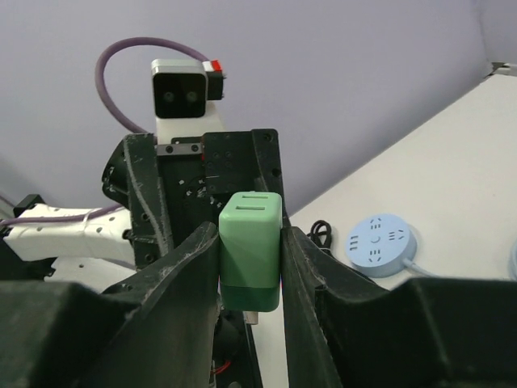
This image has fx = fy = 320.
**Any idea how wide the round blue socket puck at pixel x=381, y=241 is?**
0.10 m

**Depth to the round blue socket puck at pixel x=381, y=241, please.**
0.50 m

